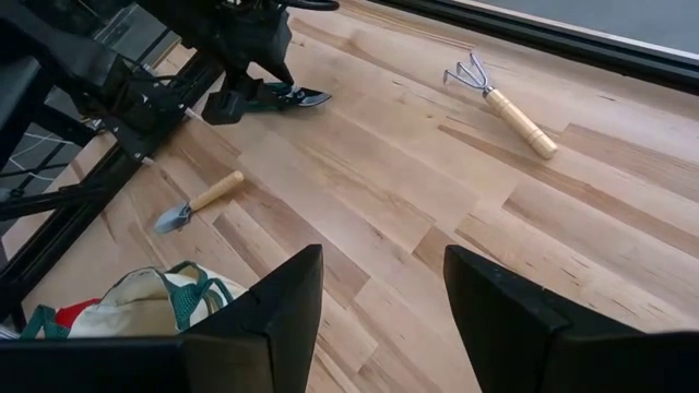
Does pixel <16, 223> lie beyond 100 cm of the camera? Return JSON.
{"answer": false}
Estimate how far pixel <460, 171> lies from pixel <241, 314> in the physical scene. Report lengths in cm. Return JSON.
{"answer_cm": 34.6}
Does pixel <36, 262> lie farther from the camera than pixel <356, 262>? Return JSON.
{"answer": true}
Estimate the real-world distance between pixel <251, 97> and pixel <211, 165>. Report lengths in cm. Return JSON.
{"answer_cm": 15.8}
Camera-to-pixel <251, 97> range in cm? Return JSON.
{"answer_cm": 42.9}
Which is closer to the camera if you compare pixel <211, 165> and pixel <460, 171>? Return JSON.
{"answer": "pixel <460, 171>"}
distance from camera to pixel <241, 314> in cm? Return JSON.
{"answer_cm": 6.3}
